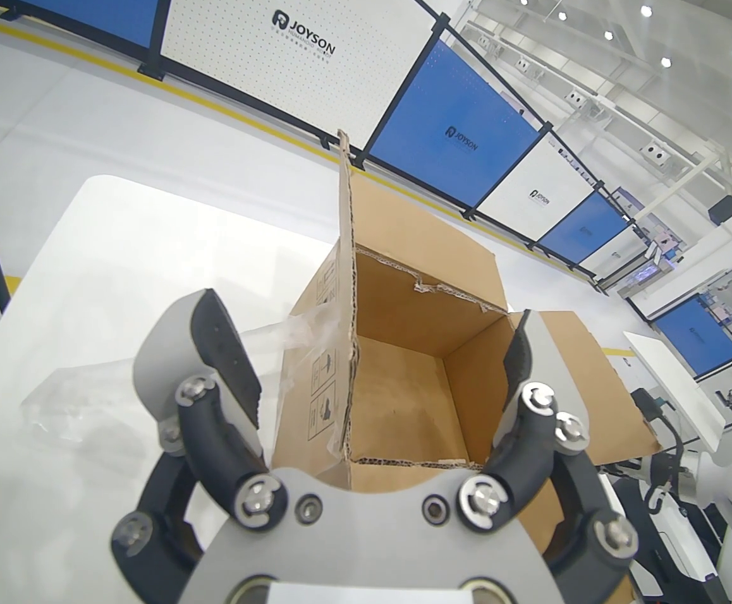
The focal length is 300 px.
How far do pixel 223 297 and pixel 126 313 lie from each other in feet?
0.36

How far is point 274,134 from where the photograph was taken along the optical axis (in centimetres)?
211.4

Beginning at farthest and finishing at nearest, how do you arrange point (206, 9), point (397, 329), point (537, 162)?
point (537, 162), point (206, 9), point (397, 329)

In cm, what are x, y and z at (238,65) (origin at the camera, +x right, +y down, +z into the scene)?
(-82.5, -152.5, 186.4)

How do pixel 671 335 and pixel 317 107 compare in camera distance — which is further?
pixel 671 335

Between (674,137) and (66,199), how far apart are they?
353.45 inches

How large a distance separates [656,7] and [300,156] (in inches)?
292.05

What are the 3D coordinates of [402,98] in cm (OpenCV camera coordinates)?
(27.7, -153.9, 221.7)

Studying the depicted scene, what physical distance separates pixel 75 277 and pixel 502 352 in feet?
1.80

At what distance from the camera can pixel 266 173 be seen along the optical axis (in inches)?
71.49

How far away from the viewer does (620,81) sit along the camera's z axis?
218.10 inches

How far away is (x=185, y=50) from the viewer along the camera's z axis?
5.711 feet

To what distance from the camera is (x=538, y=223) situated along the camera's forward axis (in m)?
3.72

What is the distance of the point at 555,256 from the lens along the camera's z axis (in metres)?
4.45

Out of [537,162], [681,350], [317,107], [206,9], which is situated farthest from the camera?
[681,350]

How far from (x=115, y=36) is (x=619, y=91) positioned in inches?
321.51

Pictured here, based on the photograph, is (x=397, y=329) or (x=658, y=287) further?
(x=658, y=287)

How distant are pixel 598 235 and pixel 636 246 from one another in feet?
3.84

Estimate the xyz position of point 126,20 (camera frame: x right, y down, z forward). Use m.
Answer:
(-1.367, -1.594, 1.552)

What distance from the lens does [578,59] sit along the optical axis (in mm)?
5630

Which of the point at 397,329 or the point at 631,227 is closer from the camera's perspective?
the point at 397,329

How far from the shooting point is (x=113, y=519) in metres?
0.23

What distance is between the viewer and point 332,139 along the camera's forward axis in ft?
7.78
